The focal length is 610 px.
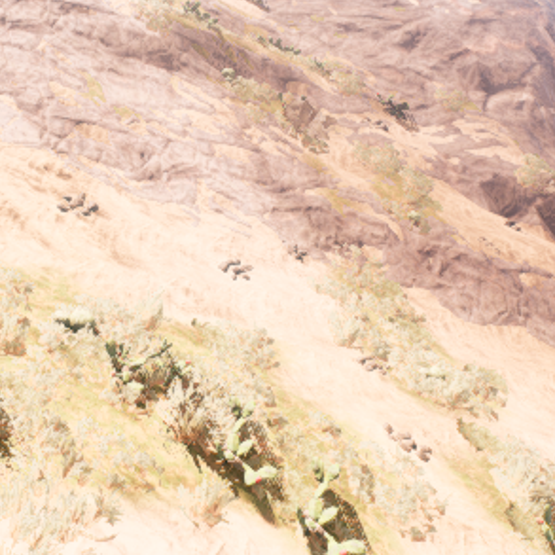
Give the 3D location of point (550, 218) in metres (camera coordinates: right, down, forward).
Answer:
(6.67, -1.67, 16.98)

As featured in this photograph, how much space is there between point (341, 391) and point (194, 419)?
3058 mm

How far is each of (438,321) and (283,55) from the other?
27.9 feet

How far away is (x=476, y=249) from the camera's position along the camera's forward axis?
540 inches

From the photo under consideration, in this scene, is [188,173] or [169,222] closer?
[169,222]

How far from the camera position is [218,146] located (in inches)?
477

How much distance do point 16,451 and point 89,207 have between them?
17.2 ft

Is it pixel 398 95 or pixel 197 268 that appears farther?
pixel 398 95

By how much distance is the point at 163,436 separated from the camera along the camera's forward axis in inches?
222

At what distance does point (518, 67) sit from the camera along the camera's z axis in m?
21.3

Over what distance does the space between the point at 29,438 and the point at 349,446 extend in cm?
347

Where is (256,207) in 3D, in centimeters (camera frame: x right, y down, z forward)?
(-44, -137, 1165)

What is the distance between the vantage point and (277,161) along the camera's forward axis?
12.8 metres

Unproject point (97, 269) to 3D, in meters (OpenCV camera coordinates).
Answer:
(-2.41, -0.10, 7.92)

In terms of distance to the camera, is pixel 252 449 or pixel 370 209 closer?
pixel 252 449

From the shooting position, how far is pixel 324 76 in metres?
17.0

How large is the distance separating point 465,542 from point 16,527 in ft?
14.2

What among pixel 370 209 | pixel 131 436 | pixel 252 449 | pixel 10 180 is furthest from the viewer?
pixel 370 209

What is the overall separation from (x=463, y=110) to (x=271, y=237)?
10.00 meters

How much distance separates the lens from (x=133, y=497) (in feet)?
16.1

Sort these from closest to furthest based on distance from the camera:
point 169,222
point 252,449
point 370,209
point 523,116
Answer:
point 252,449 < point 169,222 < point 370,209 < point 523,116

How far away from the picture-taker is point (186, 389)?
261 inches

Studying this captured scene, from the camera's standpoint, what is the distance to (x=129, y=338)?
6768mm
